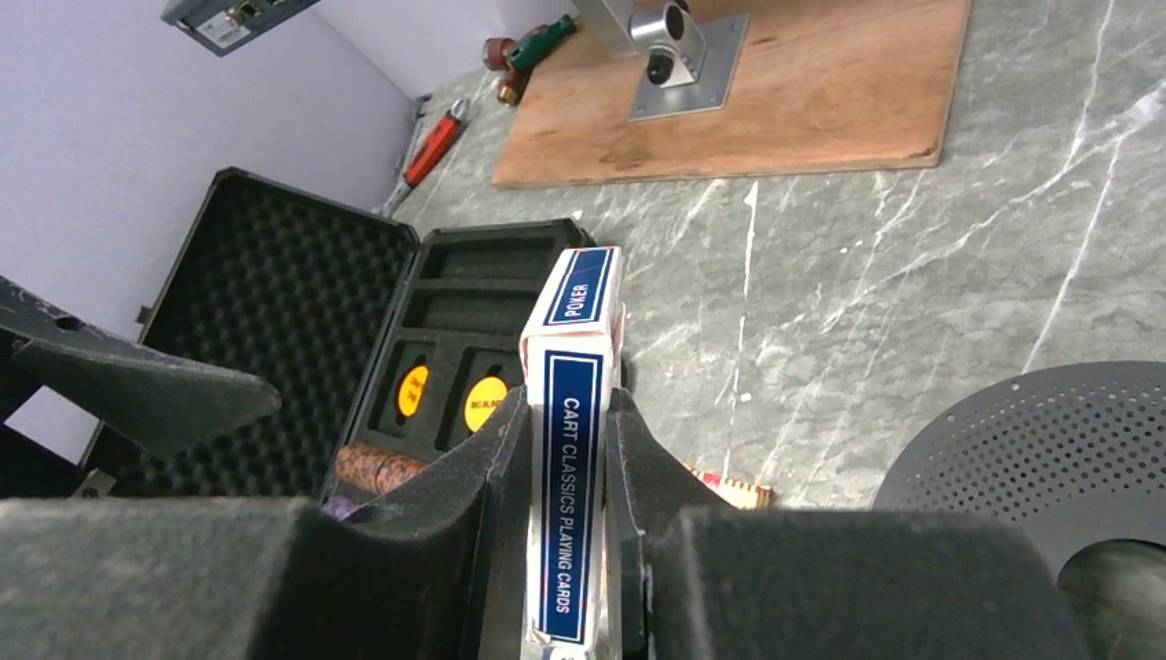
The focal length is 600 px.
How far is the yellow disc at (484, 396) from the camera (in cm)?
52.1
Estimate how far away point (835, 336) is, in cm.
39.2
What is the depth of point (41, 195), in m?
0.554
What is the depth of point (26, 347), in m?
0.213
